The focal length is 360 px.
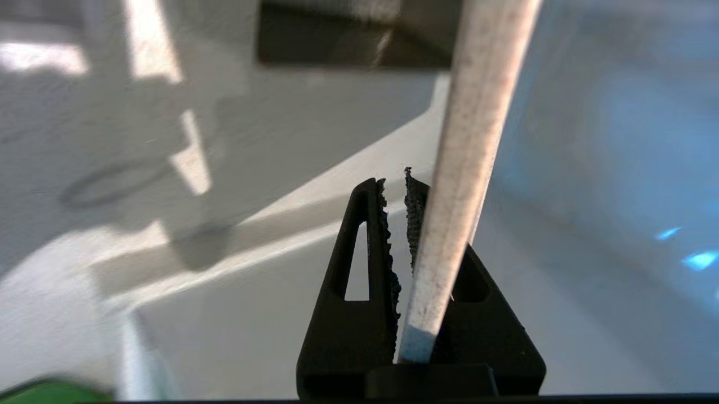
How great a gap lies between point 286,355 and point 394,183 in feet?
0.942

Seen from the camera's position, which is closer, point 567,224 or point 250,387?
point 250,387

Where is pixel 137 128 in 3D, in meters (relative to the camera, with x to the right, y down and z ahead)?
(-0.159, -0.053, 0.258)

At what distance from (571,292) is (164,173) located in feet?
1.607

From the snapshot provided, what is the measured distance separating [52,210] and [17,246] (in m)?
0.034

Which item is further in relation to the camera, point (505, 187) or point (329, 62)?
point (505, 187)

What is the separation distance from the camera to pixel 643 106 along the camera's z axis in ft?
1.682

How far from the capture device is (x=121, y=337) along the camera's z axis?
0.304 meters

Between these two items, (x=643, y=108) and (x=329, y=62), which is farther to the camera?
(x=643, y=108)

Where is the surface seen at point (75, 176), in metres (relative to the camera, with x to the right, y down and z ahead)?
(-0.197, -0.017, 0.250)

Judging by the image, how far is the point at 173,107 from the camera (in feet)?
0.875

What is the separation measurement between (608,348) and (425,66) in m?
0.381

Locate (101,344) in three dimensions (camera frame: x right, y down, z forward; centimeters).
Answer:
(-25.0, 13.8, 34.8)

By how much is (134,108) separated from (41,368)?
0.259 m

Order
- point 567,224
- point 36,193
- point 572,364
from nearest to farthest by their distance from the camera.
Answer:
point 36,193 → point 572,364 → point 567,224

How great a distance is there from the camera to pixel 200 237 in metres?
0.352

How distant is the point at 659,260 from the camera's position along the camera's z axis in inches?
21.02

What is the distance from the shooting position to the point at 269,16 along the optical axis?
0.903 feet

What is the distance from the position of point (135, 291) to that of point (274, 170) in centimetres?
15.9

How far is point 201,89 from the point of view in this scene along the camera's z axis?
0.272 m

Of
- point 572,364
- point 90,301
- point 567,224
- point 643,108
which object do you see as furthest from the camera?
point 567,224

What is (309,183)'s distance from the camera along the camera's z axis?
406mm

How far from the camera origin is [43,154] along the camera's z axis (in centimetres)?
23.0
